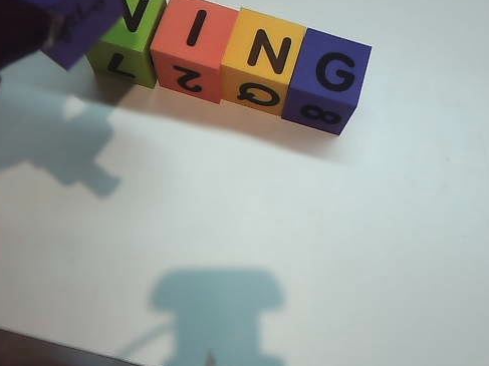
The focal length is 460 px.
Query: Give me the range from the camera to the blue block at (x=324, y=90).
Result: Approx. 32.8 cm.
Query: In this image, is the red-orange cube at (x=189, y=45) narrower than 10 cm? (Y/N)
Result: Y.
Query: For the blue block at (x=324, y=90), is its width over 2.1 cm? (Y/N)
Result: Y.
Query: length the red-orange cube at (x=189, y=45) please
Result: Approx. 7.0 cm.
Query: Compute the depth of the green cube at (x=121, y=53) in camera coordinates.
Result: Approx. 33.0 cm.
